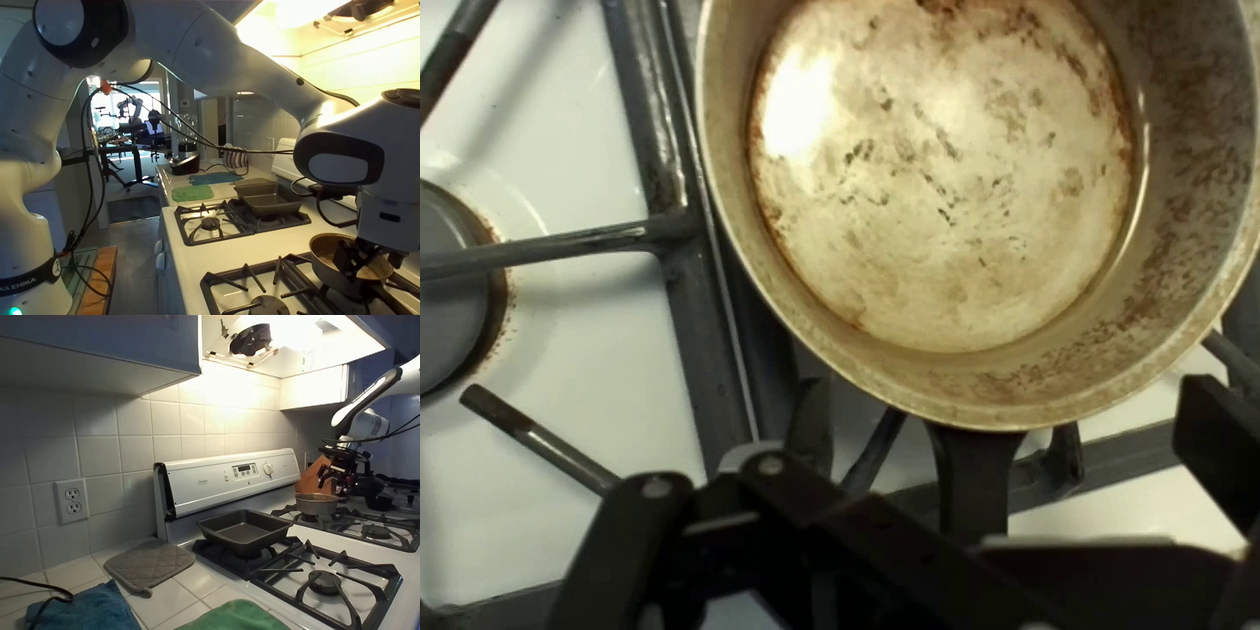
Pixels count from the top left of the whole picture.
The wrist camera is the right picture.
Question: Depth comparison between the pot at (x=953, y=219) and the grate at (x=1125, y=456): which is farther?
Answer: The grate is the more distant one.

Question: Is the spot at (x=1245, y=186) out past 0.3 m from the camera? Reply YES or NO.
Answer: NO

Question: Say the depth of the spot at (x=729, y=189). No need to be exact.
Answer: I'd estimate 0.15 m.

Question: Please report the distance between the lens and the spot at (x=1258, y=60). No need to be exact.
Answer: About 0.17 m from the camera.

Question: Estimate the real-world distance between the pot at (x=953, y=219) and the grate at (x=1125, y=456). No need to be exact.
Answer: They're about 0.14 m apart.

